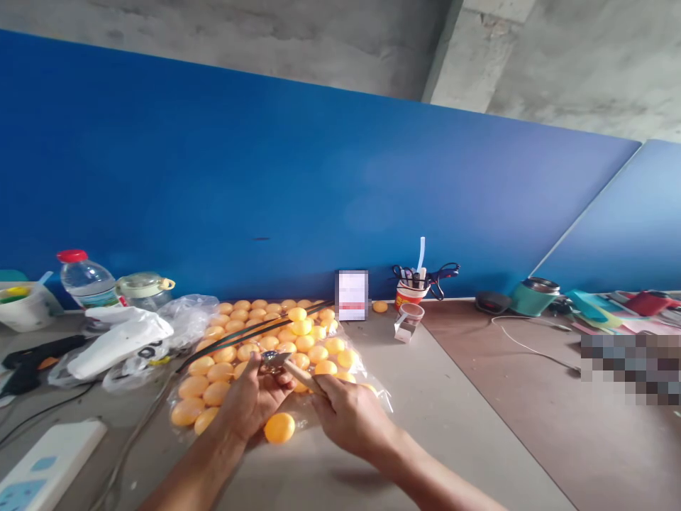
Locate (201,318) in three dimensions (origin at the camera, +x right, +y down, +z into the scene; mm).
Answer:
(-290, 174, 459)

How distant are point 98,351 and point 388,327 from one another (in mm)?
555

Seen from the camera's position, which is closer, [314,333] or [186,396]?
[186,396]

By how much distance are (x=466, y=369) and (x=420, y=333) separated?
4.75 inches

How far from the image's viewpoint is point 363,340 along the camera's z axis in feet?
1.677

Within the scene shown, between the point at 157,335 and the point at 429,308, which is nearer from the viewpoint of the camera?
the point at 157,335

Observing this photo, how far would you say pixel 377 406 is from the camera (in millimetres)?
289

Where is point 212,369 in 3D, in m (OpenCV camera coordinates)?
(-0.218, 0.259, 0.376)

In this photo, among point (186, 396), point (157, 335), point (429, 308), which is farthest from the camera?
point (429, 308)

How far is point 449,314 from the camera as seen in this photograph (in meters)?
0.640

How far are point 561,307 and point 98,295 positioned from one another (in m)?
1.215

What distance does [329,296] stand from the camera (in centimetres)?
58.4

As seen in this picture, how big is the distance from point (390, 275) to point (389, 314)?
14.4 cm

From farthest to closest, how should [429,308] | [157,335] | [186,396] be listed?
1. [429,308]
2. [157,335]
3. [186,396]

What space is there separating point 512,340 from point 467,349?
0.136 m

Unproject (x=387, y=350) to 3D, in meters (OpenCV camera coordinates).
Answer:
(0.100, 0.272, 0.490)

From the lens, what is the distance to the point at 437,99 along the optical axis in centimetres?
180.3

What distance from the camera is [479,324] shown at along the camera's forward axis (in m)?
0.619

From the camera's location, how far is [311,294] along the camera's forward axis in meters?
0.591

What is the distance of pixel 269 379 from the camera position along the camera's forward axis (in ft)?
1.133

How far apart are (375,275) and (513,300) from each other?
0.443m

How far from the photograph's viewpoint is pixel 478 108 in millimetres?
1903
